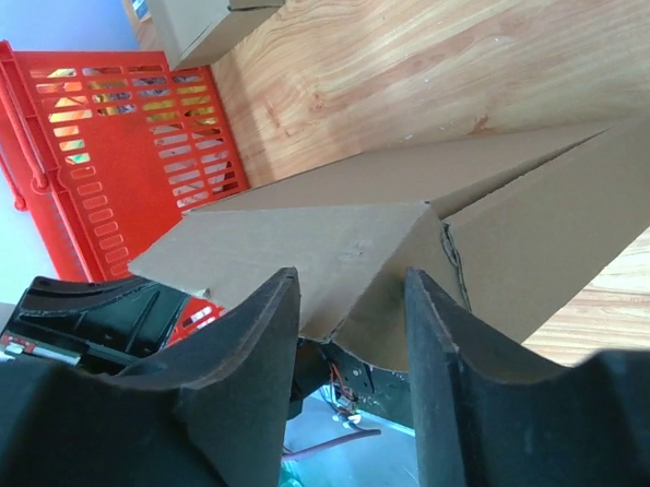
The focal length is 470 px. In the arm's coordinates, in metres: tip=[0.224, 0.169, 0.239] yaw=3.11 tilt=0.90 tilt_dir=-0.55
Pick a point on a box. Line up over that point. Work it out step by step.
Box: pixel (510, 211)
Going straight down, the gripper lands at: (346, 271)
Gap right in the picture: about 0.017 m
Gap up in the picture: about 0.004 m
Picture right, in the arm's axes = (cos(yaw), sin(yaw)) = (cos(3.11), sin(3.11)) = (-1.000, 0.032)
Picture up, in the arm's axes = (-sin(yaw), cos(yaw)) = (-0.032, -1.000)
Move = gap right * picture right + gap up * picture up = 0.017 * (-1.000, 0.032) + 0.004 * (-0.032, -1.000) = (-0.017, -0.003) m
Target = tip + move = (0.224, 0.169) + (-0.017, -0.003) = (0.207, 0.166) m
Distance to move = sqrt((-0.017)^2 + (-0.003)^2) = 0.017 m
Lined up before the move (within 0.02 m)? 0.017 < 0.02, so yes
